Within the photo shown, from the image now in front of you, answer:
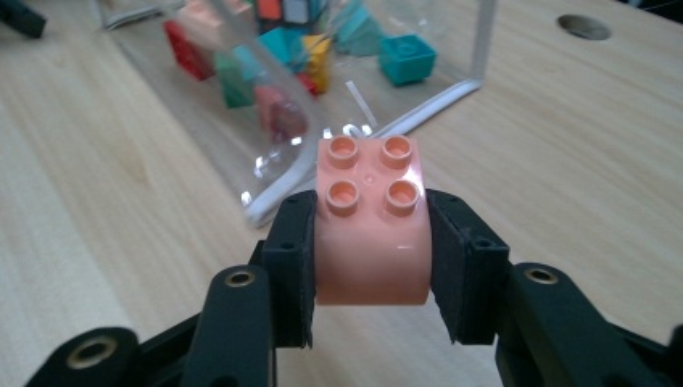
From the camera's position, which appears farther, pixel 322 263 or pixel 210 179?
pixel 210 179

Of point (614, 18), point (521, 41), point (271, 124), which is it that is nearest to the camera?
point (271, 124)

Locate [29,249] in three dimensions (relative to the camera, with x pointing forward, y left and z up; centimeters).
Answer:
(17.0, 15.2, -2.7)

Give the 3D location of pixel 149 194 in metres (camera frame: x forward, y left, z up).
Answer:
(0.193, 0.106, 0.000)

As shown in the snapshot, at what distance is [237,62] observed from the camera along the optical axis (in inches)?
8.24

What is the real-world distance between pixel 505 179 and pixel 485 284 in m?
0.160

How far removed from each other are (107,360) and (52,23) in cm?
36.1

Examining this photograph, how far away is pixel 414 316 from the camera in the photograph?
0.524 feet

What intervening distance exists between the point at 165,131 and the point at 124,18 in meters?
0.144

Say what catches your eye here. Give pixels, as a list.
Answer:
- salmon-pink building brick (371, 218)

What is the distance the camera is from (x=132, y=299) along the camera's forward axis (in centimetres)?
15.8

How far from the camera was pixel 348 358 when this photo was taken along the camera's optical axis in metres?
0.148

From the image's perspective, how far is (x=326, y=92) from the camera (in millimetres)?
251

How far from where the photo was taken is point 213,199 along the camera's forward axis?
7.59 inches

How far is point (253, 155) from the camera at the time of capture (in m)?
0.213

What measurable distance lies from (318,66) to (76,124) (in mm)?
159

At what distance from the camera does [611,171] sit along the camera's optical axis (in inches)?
8.72

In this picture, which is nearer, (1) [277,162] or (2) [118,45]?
(1) [277,162]
